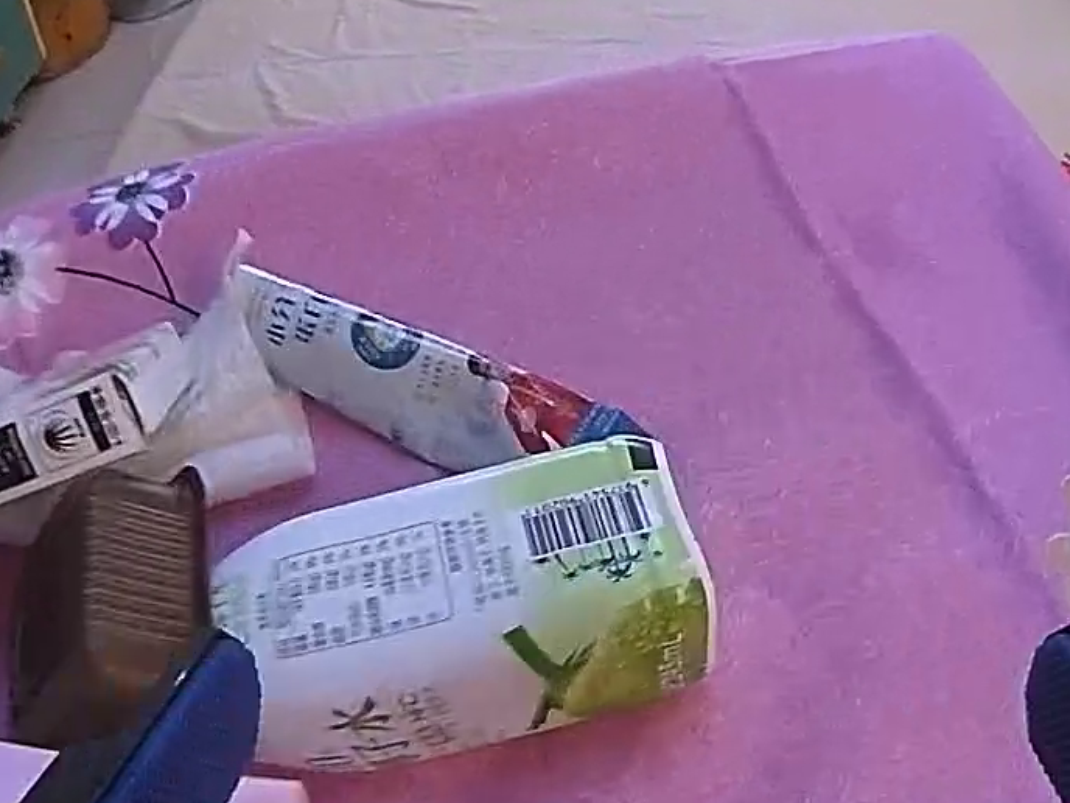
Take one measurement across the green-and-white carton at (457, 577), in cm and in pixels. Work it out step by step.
Physical size ~ 5.8 cm
Edges: (433, 482), (500, 741)
Apparent size = sqrt((500 - 433)**2 + (741 - 482)**2) = 268 px
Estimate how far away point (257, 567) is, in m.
0.19
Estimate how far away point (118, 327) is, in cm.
28.5
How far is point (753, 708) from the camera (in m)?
0.22
